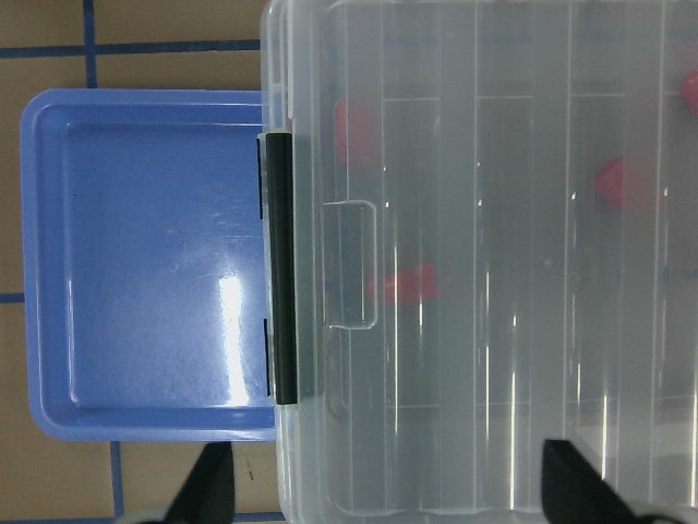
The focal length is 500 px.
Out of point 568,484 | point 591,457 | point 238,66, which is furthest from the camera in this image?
point 238,66

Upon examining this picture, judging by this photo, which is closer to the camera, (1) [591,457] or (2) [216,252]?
(1) [591,457]

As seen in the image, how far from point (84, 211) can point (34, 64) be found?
0.149m

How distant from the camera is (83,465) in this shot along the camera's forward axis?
1.684ft

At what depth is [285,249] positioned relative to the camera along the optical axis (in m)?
0.326

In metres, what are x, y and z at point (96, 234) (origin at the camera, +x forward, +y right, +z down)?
(0.495, -0.253, -0.027)

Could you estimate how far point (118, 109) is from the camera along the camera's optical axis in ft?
1.559

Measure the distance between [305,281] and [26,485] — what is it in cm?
41.8

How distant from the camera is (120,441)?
0.509m

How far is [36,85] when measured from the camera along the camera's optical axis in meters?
0.488

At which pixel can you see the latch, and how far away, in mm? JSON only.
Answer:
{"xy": [281, 272], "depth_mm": 327}

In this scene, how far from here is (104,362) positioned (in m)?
0.505

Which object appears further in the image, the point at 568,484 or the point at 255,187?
the point at 255,187

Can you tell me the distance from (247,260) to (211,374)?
0.399 ft

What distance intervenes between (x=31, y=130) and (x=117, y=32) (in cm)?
12.4

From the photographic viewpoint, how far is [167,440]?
0.490 meters

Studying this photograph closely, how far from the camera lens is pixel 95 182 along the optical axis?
0.492m

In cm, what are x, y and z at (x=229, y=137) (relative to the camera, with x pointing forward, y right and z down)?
(49.1, -12.1, -12.1)
